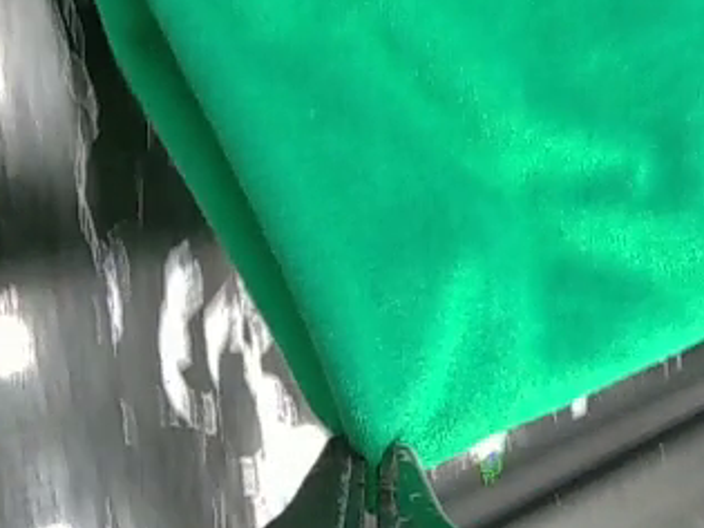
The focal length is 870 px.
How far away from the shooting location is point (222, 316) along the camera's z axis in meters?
0.19

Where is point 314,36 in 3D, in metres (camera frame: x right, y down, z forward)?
(-0.006, -0.039, 0.157)

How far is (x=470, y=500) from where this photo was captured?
110 millimetres

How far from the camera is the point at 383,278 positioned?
0.15 metres

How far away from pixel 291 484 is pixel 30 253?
7.8cm

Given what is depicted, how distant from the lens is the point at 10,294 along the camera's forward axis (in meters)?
0.17

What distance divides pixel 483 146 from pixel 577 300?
36 mm

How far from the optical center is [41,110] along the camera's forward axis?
0.16m

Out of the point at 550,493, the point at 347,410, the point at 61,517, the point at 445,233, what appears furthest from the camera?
the point at 550,493

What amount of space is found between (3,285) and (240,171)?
0.180 ft

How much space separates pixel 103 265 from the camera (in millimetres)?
174

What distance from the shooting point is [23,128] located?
0.16m

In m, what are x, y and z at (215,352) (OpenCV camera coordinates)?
(-0.030, 0.020, 0.196)

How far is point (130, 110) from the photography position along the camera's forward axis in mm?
167

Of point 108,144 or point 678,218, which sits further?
point 678,218

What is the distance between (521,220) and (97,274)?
8.4cm

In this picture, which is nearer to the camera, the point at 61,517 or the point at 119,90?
the point at 119,90

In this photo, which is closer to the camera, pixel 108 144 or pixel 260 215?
pixel 260 215

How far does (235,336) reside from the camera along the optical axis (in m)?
0.20

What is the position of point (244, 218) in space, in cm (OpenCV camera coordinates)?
(-1.7, -0.7, 14.4)

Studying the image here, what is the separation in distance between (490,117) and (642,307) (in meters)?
0.05

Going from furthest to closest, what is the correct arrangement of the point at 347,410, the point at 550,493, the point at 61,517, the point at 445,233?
the point at 550,493, the point at 61,517, the point at 445,233, the point at 347,410

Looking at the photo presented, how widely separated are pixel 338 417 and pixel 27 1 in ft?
0.28
